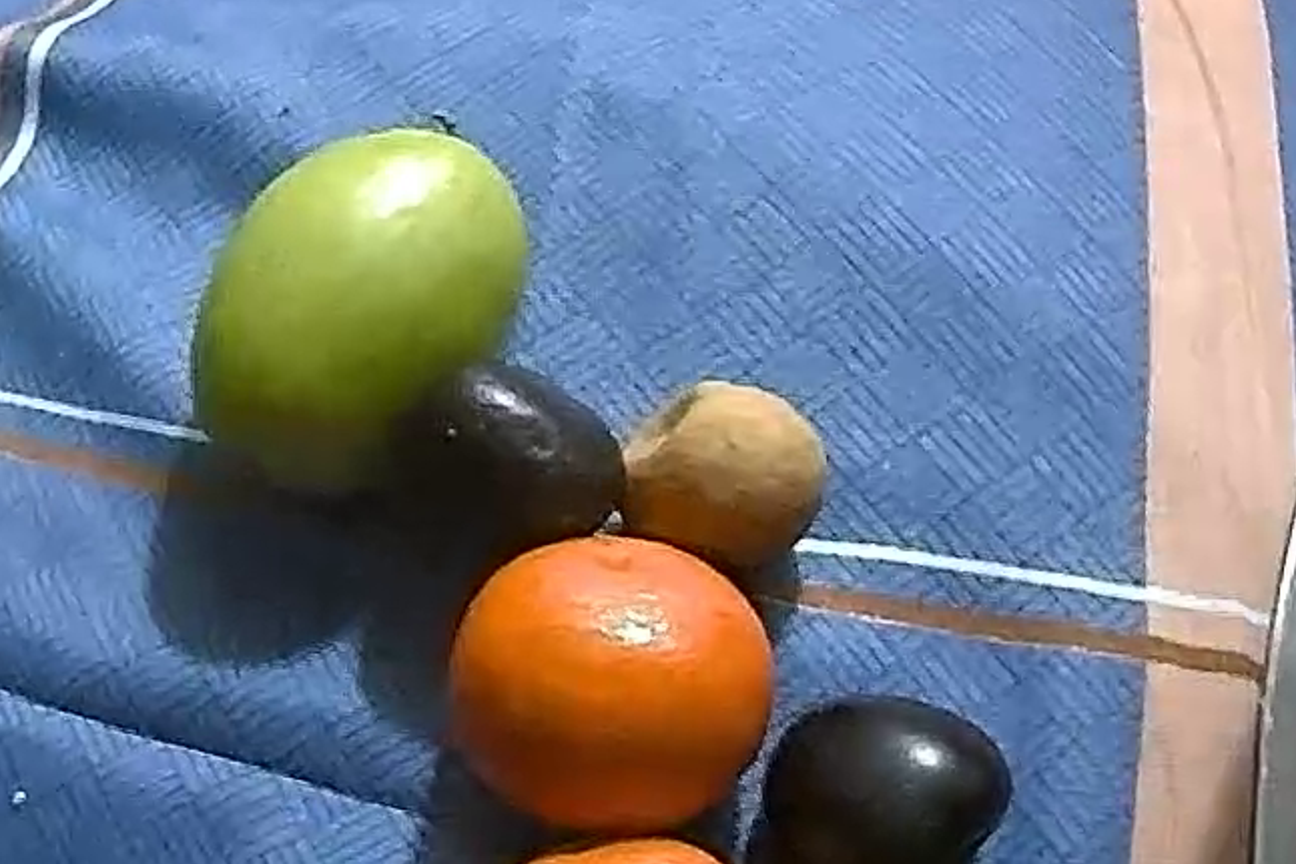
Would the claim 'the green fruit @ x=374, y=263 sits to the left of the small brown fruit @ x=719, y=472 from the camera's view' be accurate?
yes
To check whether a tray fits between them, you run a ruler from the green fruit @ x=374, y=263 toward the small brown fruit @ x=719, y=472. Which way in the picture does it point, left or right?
right
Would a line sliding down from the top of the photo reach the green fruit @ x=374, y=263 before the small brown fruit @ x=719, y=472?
yes
